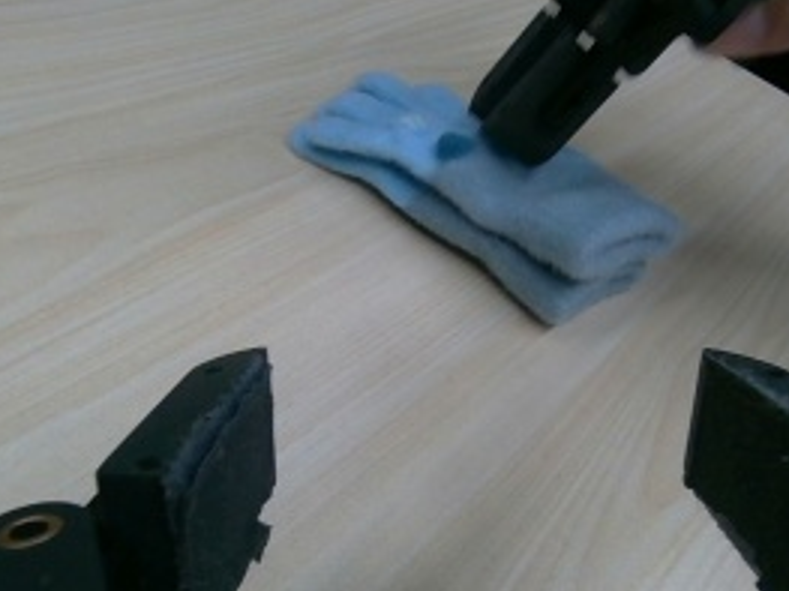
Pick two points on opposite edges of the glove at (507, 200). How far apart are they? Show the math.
Actual span ≈ 13.0 cm
Endpoints: (345, 90), (631, 284)
Apparent span = sqrt((631 - 345)^2 + (284 - 90)^2) = 346 px
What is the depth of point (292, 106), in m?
0.258
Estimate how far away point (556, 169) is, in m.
0.224
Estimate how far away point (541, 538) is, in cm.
16.3
